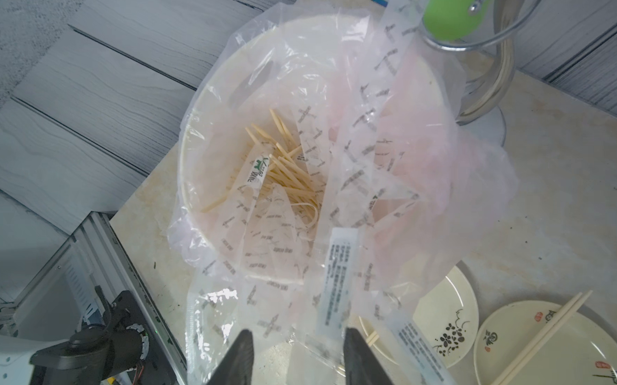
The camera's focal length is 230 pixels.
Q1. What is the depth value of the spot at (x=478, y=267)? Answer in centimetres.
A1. About 32.6 cm.

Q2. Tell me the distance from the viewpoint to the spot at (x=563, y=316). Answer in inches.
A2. 11.3 in or so.

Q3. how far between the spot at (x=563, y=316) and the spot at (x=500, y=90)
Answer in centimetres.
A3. 26.3 cm

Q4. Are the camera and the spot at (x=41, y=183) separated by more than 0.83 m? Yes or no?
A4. no

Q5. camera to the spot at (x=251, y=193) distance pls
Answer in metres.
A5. The depth is 0.191 m.

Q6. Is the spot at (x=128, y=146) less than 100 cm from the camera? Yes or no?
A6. yes

